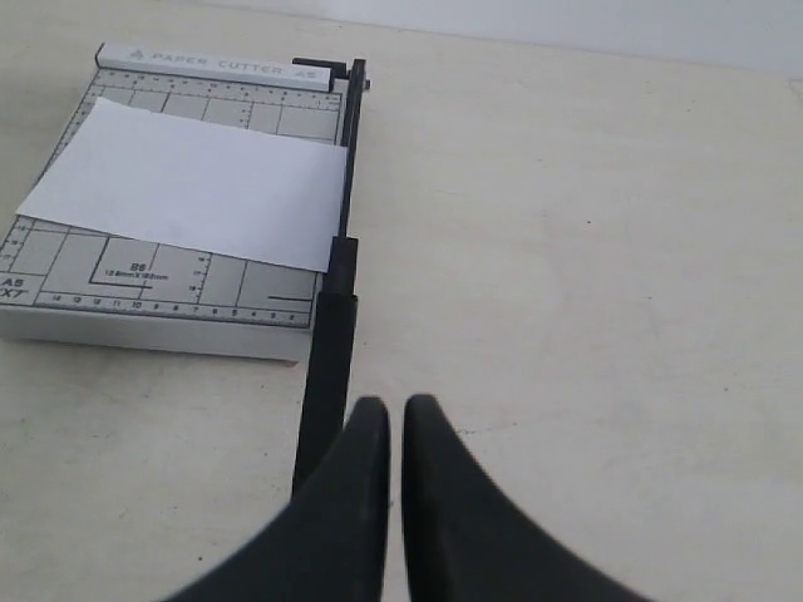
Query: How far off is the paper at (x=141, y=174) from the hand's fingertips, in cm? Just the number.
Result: 32.2
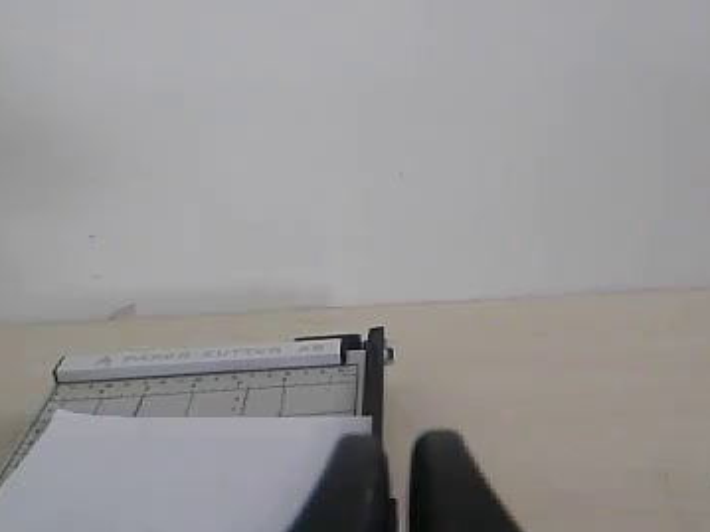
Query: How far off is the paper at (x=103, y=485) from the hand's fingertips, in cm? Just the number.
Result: 38.2
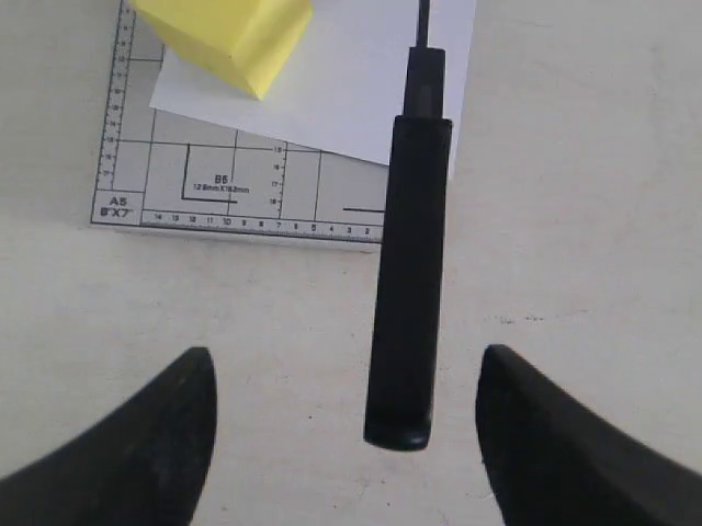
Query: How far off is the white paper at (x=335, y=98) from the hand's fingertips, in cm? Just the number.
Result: 22.4
